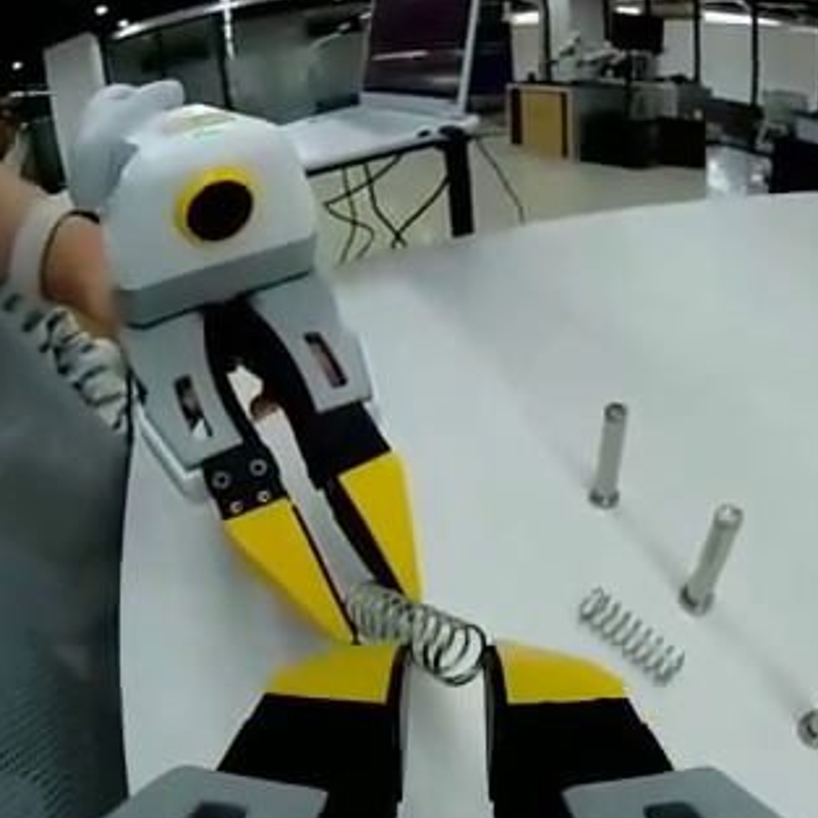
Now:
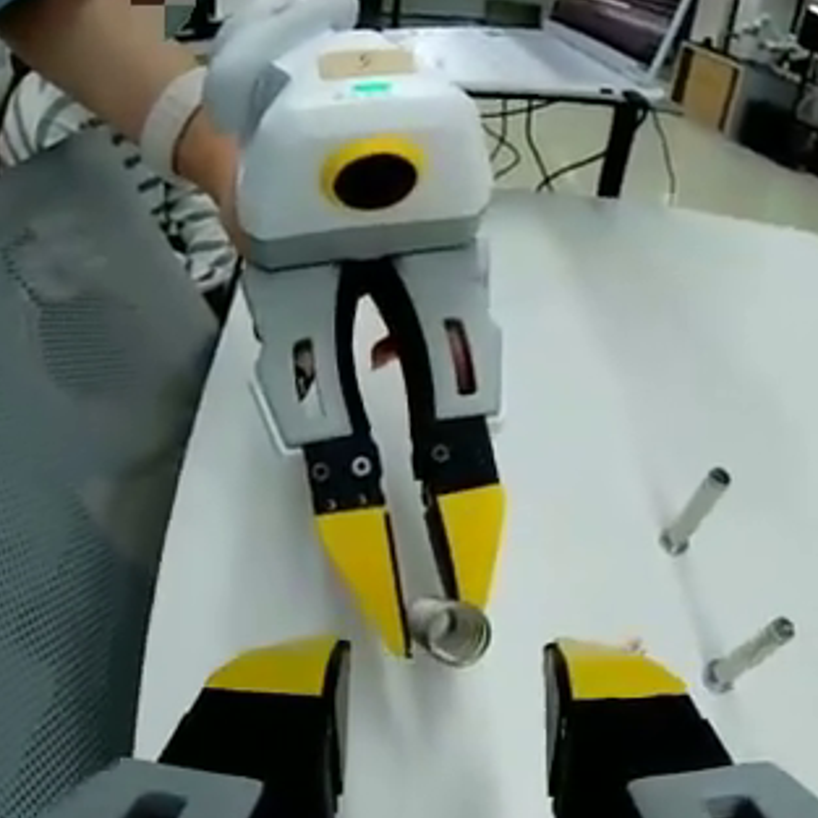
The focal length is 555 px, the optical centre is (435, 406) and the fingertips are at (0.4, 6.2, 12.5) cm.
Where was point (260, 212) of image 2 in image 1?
[126, 265]
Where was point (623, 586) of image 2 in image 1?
[563, 546]
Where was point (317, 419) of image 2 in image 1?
[208, 439]
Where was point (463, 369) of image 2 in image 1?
[331, 370]
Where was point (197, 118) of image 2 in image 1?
[58, 230]
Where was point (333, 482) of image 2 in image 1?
[235, 486]
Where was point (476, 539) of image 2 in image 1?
[387, 508]
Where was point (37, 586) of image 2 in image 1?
[9, 713]
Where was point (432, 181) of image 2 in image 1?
[267, 204]
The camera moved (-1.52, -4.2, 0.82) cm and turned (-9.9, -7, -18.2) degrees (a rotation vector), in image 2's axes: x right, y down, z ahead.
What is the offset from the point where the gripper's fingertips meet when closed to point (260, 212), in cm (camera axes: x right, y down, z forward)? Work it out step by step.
In image 1: (126, 265)
Lens distortion: too large to triangulate
Estimated depth ≈ 13.1 cm
Right of the camera ≈ -4.5 cm
Down from the camera ≈ -4.9 cm
From the fingertips = (right, down, depth) - fingertips = (-4.5, -4.9, 13.1) - (0.4, 6.2, 12.5) = (-4.9, -11.1, 0.6) cm
Would the fingertips close on that exact spot? no
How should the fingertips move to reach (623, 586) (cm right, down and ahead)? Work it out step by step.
In image 1: (563, 546)
Lens distortion: too large to triangulate
Estimated depth ≈ 25.3 cm
Right of the camera ≈ 9.3 cm
Down from the camera ≈ 8.9 cm
From the fingertips = (right, down, depth) - fingertips = (9.3, 8.9, 25.3) - (0.4, 6.2, 12.5) = (8.9, 2.7, 12.8) cm
Would the fingertips close on that exact spot? no
